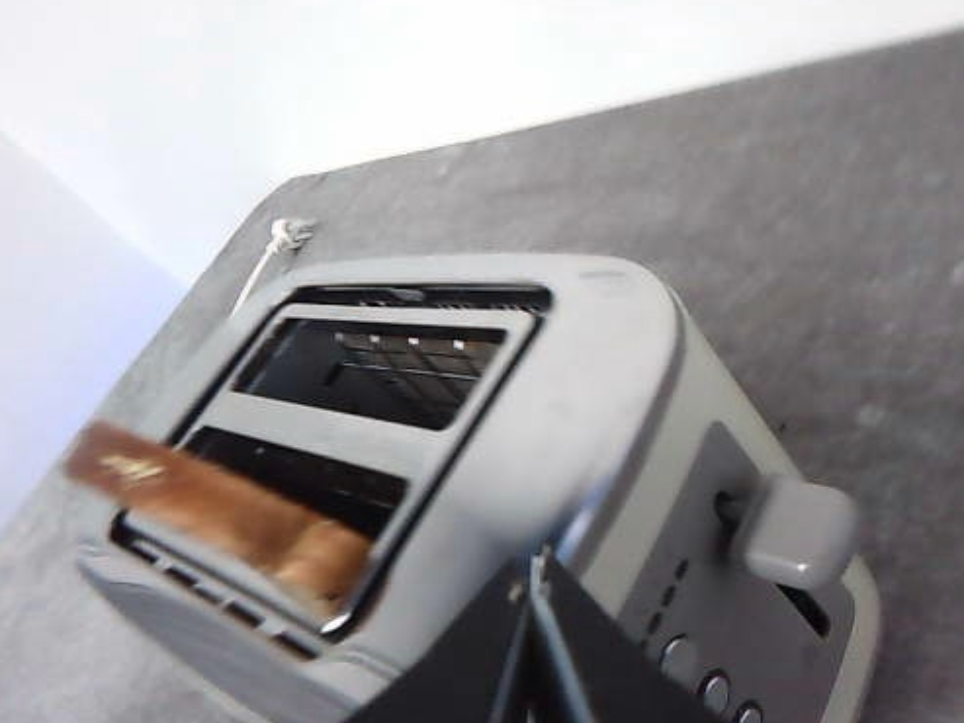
[request] The grey lever button located at [794, 526], left of the hand or right of it?
a. left
b. right
[reply] b
[request] How far is the grey lever button located at [794, 526] in front of your fingers, counting only the gripper's forward direction?
a. 0.01 m
b. 0.04 m
c. 0.09 m
d. 0.02 m
[reply] c
